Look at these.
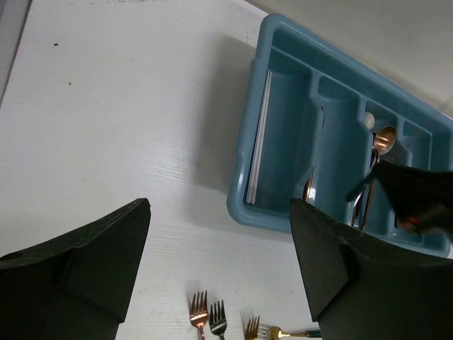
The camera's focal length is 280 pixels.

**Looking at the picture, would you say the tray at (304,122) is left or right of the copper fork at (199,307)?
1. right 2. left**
1.

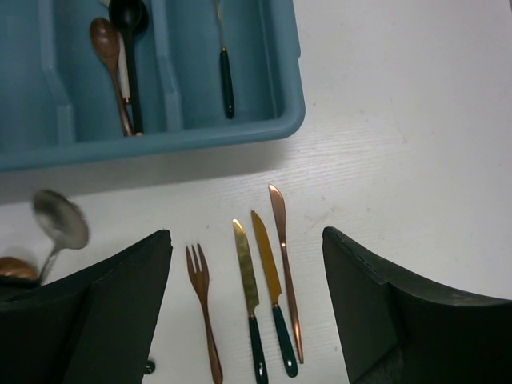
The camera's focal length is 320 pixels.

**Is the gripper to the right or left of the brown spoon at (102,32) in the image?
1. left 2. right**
2.

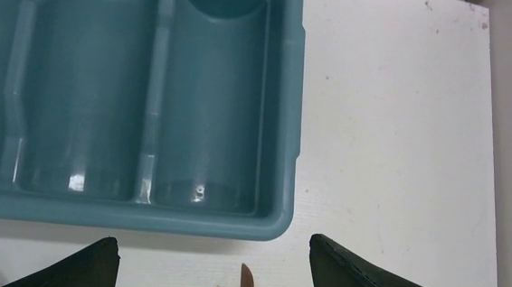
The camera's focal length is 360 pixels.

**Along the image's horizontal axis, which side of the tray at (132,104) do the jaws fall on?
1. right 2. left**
1.

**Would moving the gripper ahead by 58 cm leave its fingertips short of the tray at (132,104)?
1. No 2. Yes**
1.

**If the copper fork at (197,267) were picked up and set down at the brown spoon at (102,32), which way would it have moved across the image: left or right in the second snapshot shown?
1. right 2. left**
2.

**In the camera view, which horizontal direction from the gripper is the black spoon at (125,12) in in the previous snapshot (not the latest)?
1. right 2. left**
2.

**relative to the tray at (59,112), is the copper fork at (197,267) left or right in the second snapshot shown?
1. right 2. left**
1.

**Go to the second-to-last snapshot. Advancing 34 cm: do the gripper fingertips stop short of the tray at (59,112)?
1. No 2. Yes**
1.

